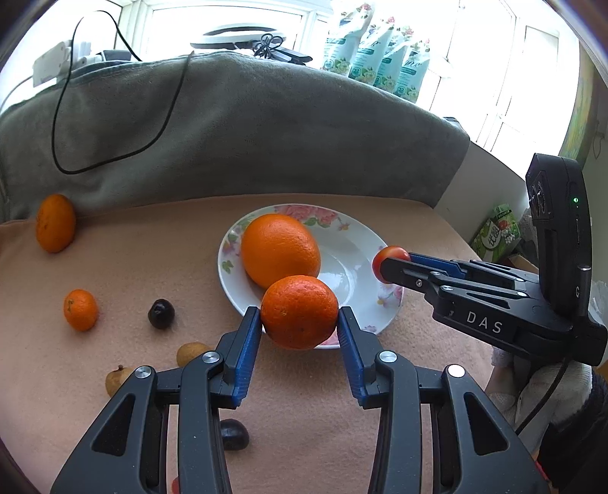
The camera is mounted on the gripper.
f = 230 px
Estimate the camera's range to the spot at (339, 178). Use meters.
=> 0.331m.
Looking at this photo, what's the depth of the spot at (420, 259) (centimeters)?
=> I'd say 17.9cm.
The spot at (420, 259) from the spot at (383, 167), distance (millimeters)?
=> It's about 216mm.
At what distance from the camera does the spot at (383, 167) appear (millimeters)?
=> About 339mm.
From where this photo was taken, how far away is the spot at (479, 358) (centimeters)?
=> It's 19.0cm away.
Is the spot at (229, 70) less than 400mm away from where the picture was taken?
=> Yes.
